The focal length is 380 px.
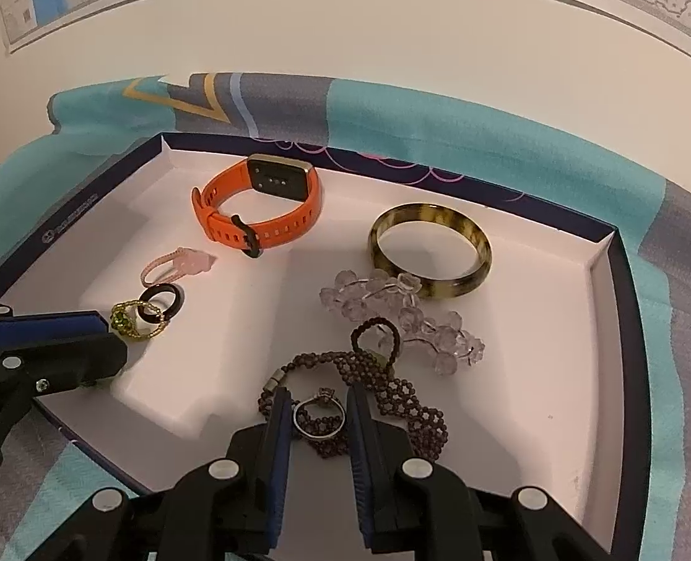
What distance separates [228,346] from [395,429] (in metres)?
0.082

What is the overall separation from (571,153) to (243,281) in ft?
0.723

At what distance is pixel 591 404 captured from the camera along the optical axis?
0.129 m

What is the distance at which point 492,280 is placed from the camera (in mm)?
174

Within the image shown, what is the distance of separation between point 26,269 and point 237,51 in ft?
0.799

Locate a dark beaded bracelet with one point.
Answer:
[400,402]

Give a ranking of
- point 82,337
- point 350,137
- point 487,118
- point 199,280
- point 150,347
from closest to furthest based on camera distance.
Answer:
1. point 82,337
2. point 150,347
3. point 199,280
4. point 487,118
5. point 350,137

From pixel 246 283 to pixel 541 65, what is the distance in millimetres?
230

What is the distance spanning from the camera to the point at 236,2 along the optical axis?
24.3cm

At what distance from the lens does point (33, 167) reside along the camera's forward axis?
0.955 ft

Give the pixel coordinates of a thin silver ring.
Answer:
(319, 415)

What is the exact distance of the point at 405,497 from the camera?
7.1cm

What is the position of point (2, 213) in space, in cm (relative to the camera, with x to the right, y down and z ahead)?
(-30.7, -6.8, 23.3)

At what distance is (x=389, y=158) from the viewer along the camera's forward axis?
19.6 cm

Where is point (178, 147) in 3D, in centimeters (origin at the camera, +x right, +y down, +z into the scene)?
(-11.6, -9.6, 23.8)

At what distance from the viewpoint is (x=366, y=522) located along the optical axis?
6.8cm

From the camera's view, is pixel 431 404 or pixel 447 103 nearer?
pixel 431 404

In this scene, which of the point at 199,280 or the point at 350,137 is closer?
the point at 199,280

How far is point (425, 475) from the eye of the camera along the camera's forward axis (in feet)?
0.241
